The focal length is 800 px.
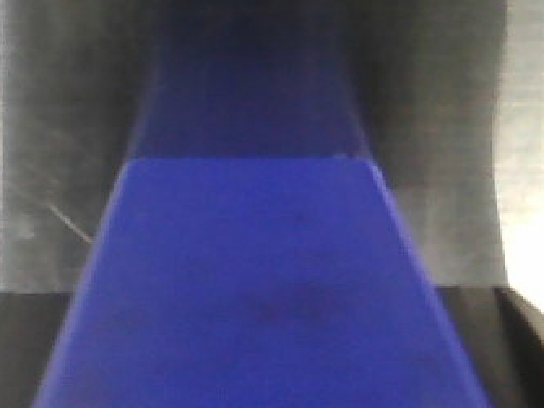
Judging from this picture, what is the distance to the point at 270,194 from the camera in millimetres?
97

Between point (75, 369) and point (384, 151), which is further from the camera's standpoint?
point (384, 151)

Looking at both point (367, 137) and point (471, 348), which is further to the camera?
point (367, 137)

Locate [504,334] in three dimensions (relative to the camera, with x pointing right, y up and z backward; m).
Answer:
(0.028, -0.016, -0.101)

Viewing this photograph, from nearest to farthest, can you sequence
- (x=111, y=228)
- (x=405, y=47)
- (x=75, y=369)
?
(x=75, y=369), (x=111, y=228), (x=405, y=47)

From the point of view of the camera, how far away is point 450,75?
0.430ft

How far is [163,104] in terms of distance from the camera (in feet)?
0.432

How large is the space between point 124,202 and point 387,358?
4.0 cm

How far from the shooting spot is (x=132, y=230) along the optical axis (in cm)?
9.1

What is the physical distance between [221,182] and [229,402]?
0.039m

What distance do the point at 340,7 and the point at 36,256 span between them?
68mm

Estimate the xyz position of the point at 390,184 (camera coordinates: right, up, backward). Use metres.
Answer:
(0.020, 0.003, -0.139)

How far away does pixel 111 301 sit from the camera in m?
0.079

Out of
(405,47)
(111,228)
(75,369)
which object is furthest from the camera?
(405,47)

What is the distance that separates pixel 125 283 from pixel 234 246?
0.042 ft

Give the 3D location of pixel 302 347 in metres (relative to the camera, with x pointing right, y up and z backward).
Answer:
(0.003, -0.013, -0.073)

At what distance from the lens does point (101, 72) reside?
0.129 metres

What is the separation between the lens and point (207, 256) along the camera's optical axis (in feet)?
0.285

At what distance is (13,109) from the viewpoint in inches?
5.15

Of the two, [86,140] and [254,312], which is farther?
[86,140]

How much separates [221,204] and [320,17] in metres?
0.045

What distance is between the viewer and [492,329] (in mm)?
101
